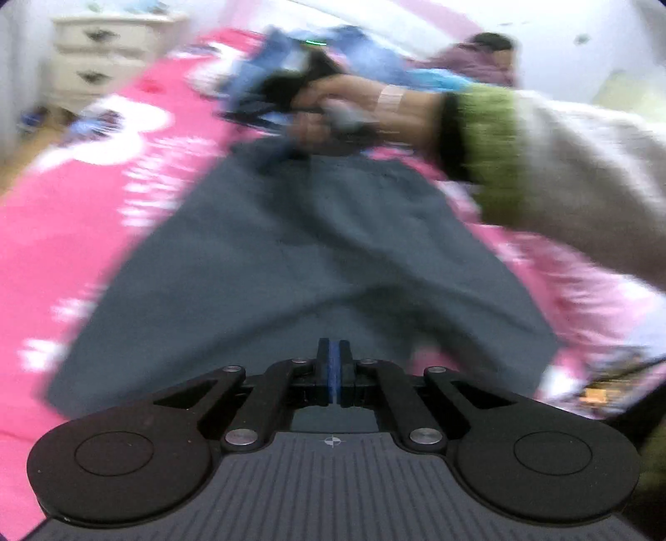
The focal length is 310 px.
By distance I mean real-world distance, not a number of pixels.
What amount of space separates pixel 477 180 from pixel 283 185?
24.7 centimetres

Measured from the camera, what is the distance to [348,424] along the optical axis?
239mm

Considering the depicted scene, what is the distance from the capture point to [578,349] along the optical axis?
1.619 feet

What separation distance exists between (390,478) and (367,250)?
353 mm

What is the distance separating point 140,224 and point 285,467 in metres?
0.29

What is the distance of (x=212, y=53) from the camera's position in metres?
0.67

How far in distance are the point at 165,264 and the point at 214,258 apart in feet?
0.16

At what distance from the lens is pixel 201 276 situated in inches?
10.27

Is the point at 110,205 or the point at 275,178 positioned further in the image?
the point at 275,178

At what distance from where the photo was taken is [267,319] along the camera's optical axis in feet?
0.88

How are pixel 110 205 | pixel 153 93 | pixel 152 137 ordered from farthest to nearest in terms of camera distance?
pixel 153 93
pixel 152 137
pixel 110 205

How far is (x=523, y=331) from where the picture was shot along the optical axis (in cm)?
45.7

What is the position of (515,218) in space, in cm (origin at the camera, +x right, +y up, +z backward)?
(14.2, 4.5, -21.8)

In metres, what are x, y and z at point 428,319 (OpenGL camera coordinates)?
(0.111, -0.054, -0.367)

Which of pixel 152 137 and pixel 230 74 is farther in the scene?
pixel 230 74

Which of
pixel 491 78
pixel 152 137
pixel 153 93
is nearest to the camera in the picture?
pixel 152 137

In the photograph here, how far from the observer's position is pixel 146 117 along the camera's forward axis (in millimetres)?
374

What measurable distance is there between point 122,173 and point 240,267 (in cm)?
19.4

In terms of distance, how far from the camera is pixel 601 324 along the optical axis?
45.7cm

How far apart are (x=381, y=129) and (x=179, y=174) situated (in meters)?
0.24

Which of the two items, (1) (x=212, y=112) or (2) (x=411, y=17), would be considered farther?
(2) (x=411, y=17)

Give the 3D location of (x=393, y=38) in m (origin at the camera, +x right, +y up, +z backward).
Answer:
(0.261, 1.081, -1.118)

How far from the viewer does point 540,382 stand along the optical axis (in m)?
0.40
